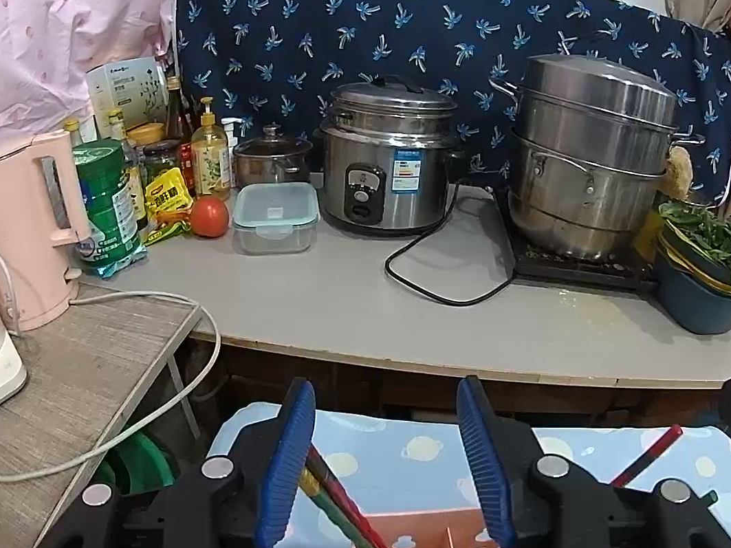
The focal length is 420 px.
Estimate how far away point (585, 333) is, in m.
0.57
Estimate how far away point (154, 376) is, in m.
0.42
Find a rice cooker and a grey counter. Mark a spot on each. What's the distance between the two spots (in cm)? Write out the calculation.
Rice cooker: at (390, 157), depth ≈ 69.0 cm
Grey counter: at (452, 325), depth ≈ 57.3 cm
Offset across the image ≈ 27.9 cm
Depth offset = 69.0 - 57.3 = 11.7 cm
Total distance = √(offset across the image² + depth offset²) = √(27.9² + 11.7²) = 30.3 cm
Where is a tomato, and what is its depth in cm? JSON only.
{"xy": [210, 216], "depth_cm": 72.1}
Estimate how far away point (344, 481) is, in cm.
39.7
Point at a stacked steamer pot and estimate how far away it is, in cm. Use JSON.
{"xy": [593, 153], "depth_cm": 56.3}
